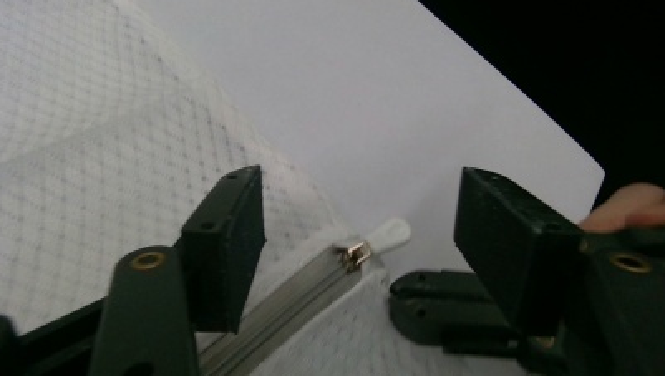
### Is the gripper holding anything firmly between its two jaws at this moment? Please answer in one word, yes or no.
No

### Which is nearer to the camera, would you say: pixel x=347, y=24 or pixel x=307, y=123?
Pixel x=307, y=123

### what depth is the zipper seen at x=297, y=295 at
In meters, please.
Approx. 0.126 meters

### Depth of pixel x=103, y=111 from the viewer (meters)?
Approx. 0.157 meters

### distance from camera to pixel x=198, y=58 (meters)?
Approx. 0.191 meters

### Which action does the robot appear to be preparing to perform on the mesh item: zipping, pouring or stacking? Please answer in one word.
Zipping

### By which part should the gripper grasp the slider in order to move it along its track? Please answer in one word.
Tab

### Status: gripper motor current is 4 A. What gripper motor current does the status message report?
The reported gripper motor current is 4 A.

